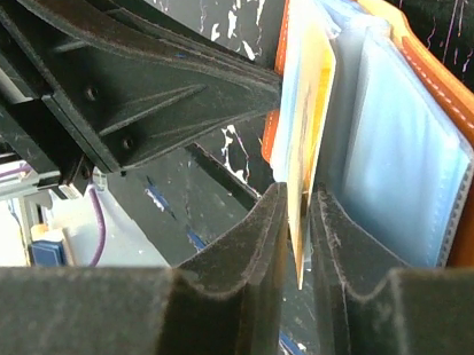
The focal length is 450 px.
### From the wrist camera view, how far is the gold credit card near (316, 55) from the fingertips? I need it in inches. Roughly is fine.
about 2 inches

